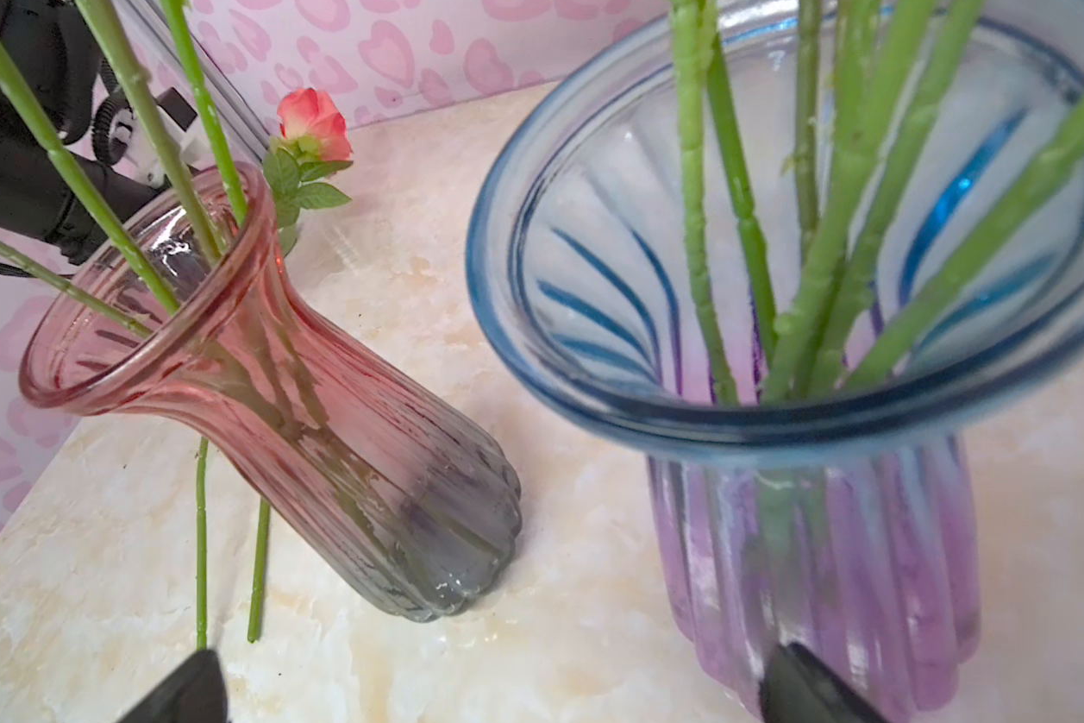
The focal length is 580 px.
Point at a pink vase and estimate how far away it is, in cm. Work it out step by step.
Position in the image: (391, 481)
Edge pixels: (92, 258), (519, 509)
Span in pixels = √((519 − 92)² + (509 − 258)²) = 495 px
Real span ≈ 21.8 cm
Depth = focal length × real span / span in pixels = 580 × 21.8 / 495 = 25.5 cm
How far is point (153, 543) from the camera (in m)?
0.455
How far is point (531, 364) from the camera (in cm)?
9.0
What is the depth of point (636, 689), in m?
0.253
